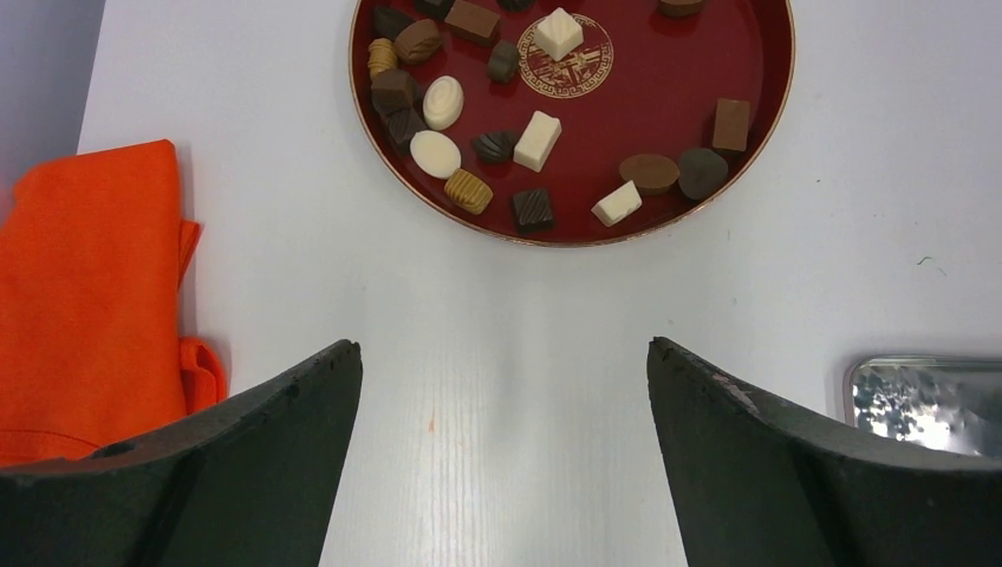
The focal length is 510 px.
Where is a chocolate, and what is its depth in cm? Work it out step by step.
Pixel: (531, 201)
Edge pixels: (527, 190), (537, 230)
Size in the image = sqrt((537 - 527)^2 + (230 - 190)^2) = 41 px
True size ≈ 2.7 cm
Depth = focal length * true size / size in the image = 510 * 2.7 / 41 = 33.6 cm
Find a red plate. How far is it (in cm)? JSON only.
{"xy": [662, 64], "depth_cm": 36.2}
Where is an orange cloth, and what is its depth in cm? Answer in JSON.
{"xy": [102, 375], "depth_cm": 32.6}
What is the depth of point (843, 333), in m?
0.319
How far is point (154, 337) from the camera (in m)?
0.327
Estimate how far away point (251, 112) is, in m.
0.379
